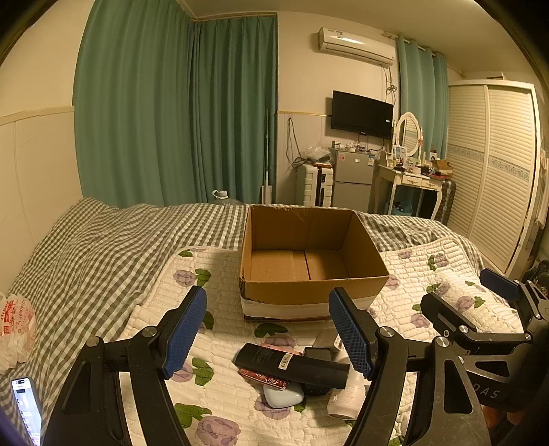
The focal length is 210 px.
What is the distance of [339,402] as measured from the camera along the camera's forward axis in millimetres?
174

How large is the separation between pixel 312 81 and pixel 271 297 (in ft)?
7.56

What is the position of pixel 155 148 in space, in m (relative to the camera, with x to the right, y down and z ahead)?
(-0.828, -0.647, 1.325)

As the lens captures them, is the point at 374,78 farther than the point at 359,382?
Yes

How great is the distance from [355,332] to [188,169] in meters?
2.29

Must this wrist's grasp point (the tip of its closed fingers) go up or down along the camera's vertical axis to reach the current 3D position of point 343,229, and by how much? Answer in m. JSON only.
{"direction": "up", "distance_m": 0.046}

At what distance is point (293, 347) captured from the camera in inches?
11.56

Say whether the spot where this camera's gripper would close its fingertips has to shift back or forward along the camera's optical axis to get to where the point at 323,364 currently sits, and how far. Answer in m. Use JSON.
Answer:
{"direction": "forward", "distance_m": 0.087}

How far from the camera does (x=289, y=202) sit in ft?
7.75

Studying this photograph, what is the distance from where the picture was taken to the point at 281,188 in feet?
7.55

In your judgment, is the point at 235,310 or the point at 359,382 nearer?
the point at 359,382

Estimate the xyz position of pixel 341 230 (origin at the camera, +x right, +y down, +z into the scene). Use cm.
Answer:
(16.2, -1.0, 43.5)

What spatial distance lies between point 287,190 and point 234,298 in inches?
80.91

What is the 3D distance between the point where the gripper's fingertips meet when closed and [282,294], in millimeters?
146

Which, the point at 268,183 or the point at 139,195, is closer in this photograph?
the point at 139,195

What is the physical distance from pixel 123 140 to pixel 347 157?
1.79 meters

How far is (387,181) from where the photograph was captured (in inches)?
75.84

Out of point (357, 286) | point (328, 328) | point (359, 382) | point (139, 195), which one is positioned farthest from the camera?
point (139, 195)

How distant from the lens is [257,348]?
0.26m

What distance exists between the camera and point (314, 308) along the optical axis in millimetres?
291

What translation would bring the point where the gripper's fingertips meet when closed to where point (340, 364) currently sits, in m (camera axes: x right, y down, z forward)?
(0.092, 0.126, 0.084)

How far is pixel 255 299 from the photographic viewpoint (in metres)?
0.28

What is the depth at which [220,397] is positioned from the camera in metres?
0.19

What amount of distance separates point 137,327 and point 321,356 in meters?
0.25

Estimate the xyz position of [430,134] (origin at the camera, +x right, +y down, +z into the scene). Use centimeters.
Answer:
(198.0, -120.8, 175.2)

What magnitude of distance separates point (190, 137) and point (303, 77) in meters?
1.38

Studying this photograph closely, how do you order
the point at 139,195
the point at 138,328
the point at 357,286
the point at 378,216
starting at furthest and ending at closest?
the point at 139,195 → the point at 378,216 → the point at 357,286 → the point at 138,328
